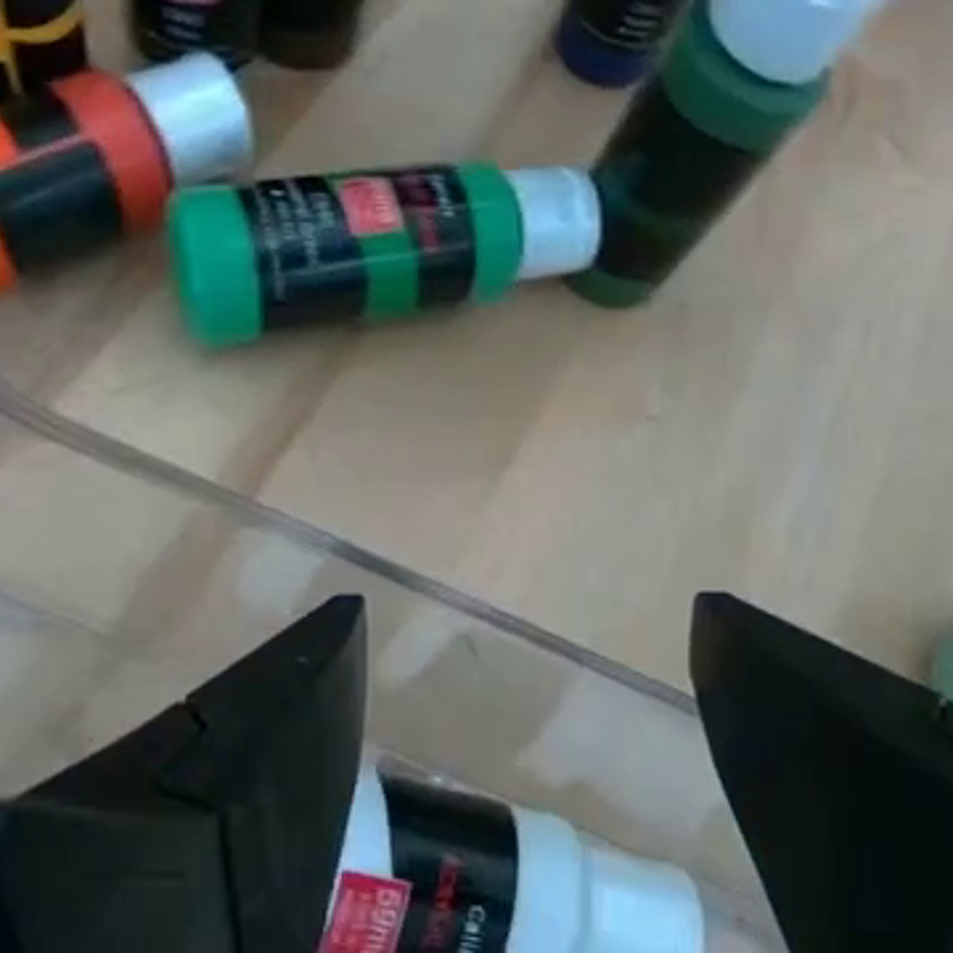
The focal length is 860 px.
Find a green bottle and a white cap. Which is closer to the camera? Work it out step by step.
Green bottle: pixel (737, 88), depth ≈ 16.9 cm
White cap: pixel (189, 91), depth ≈ 19.1 cm
Comparison: 16.9 < 19.1
Closer: green bottle
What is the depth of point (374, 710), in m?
0.182
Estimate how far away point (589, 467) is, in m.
0.217
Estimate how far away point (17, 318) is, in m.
0.192
